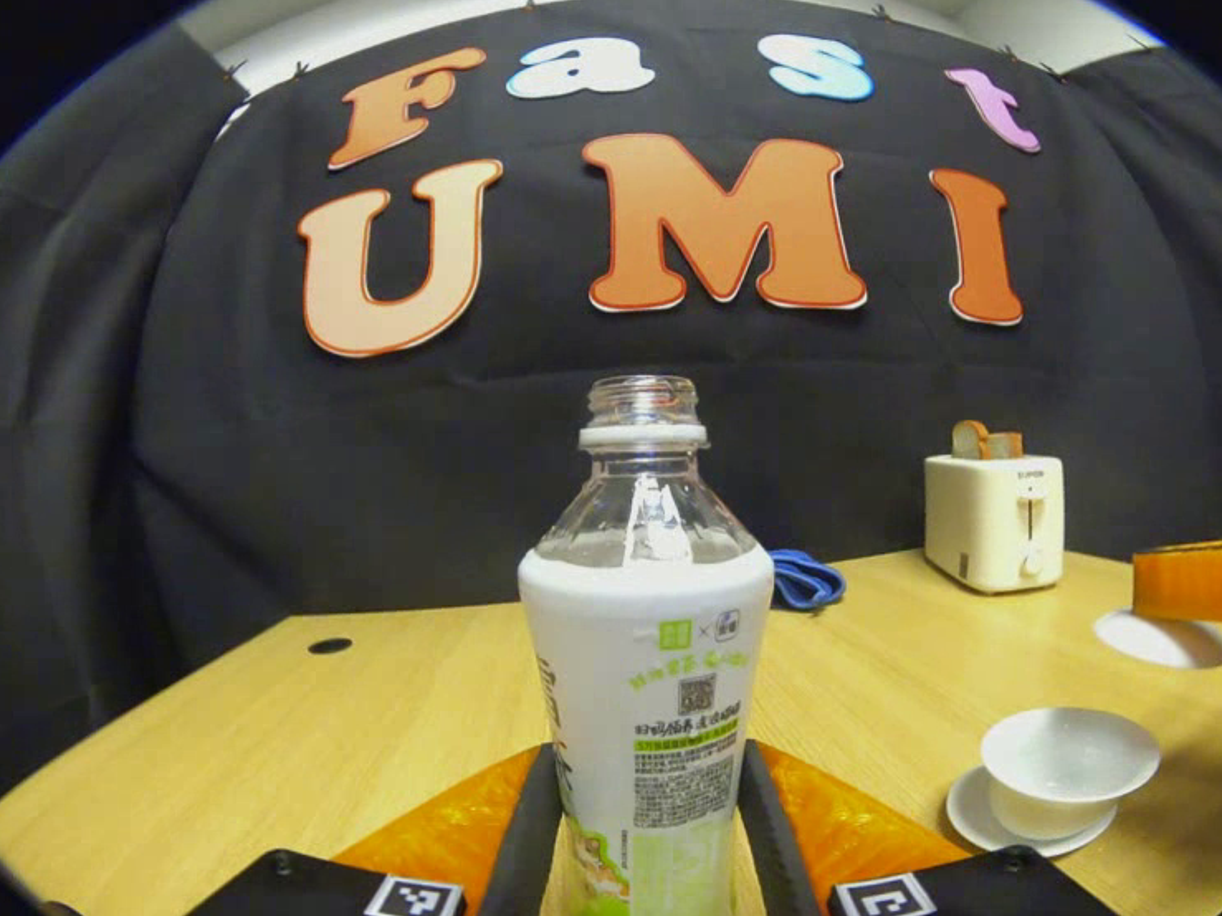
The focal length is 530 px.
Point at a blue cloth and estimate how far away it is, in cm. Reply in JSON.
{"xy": [812, 584], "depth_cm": 51.2}
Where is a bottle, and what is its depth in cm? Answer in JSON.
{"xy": [642, 576], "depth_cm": 9.5}
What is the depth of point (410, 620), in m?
0.601
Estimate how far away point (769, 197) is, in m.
0.544
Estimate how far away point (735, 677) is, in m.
0.106
